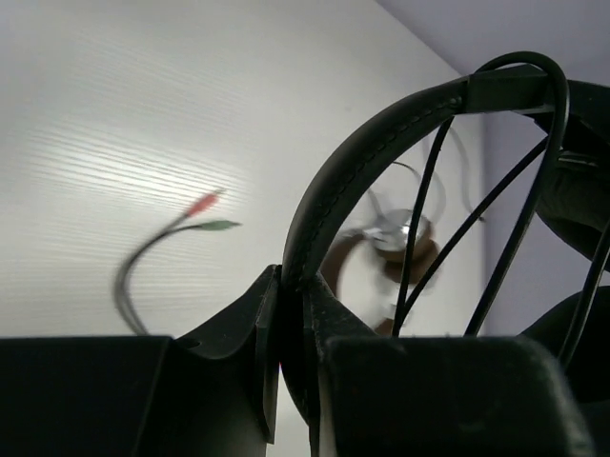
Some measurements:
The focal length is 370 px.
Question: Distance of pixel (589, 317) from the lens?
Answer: about 15.3 cm

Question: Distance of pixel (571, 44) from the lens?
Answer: about 66.0 cm

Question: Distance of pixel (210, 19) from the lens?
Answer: about 36.7 cm

